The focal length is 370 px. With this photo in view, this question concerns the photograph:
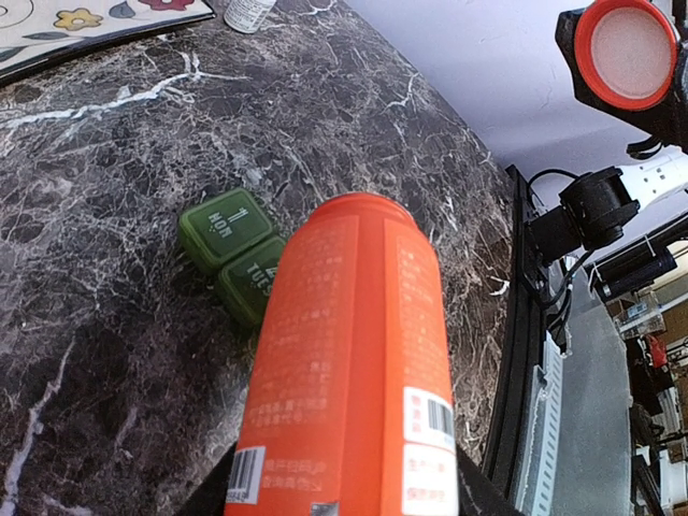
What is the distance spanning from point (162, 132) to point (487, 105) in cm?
55.9

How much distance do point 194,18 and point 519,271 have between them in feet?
1.332

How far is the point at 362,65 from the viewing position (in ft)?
1.279

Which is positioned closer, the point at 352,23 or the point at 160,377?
the point at 160,377

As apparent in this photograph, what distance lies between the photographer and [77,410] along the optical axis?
106 mm

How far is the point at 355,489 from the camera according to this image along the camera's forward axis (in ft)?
0.170

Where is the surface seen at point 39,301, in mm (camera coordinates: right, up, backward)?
(-116, -16, -112)

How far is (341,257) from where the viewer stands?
9.0cm

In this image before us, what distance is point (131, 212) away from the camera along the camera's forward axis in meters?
0.154

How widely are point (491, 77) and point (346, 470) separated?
64.2cm

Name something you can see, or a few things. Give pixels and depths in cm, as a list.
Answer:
- dark green pill box [228, 228]: 15.6 cm

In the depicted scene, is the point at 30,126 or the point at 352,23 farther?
the point at 352,23

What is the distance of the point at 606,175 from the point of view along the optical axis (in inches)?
13.84

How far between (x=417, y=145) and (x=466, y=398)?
0.256 meters

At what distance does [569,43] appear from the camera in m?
0.123

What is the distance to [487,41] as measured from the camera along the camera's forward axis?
0.498 meters

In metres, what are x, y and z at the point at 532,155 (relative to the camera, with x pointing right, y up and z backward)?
(0.354, 0.187, -0.579)

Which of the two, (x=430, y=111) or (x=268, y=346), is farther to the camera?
(x=430, y=111)
